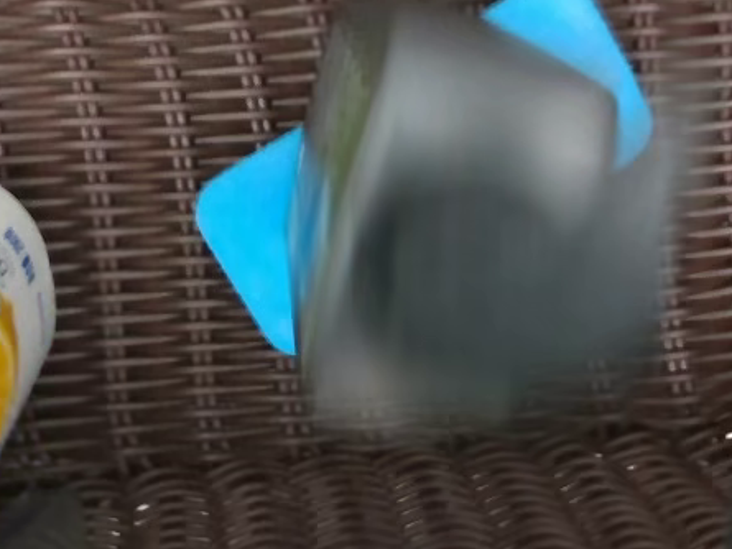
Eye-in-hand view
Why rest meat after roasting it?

Resting helps the meat hold on to its juices when it is cut.

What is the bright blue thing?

A flat item with rounded corners

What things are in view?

A blurry grey object, a flat blue item, part of a white container with yellow and blue markings, and a brown woven surface.

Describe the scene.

A large, blurred grey object is in front of a flat, bright blue item with rounded corners. They are over a dark brown woven surface that looks like wicker. Part of a white container with yellow and blue markings shows at the left edge.

Say the depth of the point at pixel (245, 244). Use millimetres. Answer in a sentence.

The estimated depth of the point at pixel (245, 244) from the camera is 265 mm.

Along the viewing direction, how far away is the point at (678, 485) in millimetres? Answer in a sentence.

The point at (678, 485) lies at roughly 267 mm from the camera.

how far apart the point at pixel (245, 244) and the point at (55, 69)
Use millimetres. Answer in a sentence.

The direct distance between the point at pixel (245, 244) and the point at (55, 69) works out to 69 mm.

